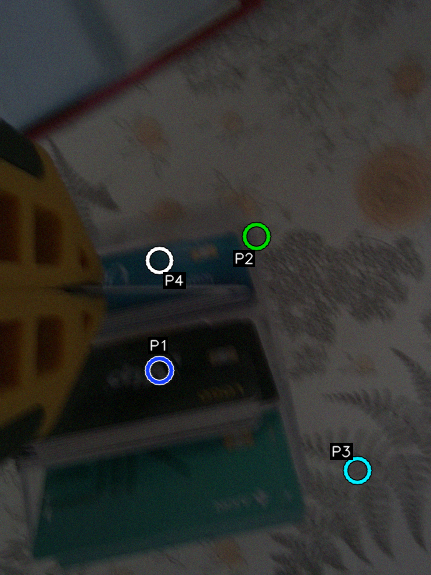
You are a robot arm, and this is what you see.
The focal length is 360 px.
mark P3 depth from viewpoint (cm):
19
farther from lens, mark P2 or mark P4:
mark P2
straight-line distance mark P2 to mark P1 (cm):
8
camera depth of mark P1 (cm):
14
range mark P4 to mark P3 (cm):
15
